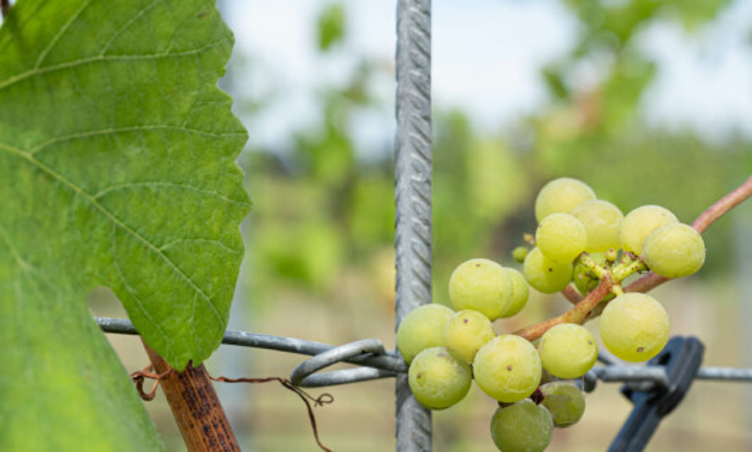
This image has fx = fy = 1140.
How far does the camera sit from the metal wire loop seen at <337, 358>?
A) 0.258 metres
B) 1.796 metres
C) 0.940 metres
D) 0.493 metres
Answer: A
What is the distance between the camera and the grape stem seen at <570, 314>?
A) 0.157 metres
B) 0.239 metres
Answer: B
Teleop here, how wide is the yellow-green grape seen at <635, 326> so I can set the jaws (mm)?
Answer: 14 millimetres
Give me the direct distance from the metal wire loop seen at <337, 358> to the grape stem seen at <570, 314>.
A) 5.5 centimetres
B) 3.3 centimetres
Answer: A
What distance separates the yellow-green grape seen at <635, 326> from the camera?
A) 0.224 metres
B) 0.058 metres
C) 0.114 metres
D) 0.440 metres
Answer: A
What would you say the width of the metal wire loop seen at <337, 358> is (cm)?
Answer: 0.8 centimetres
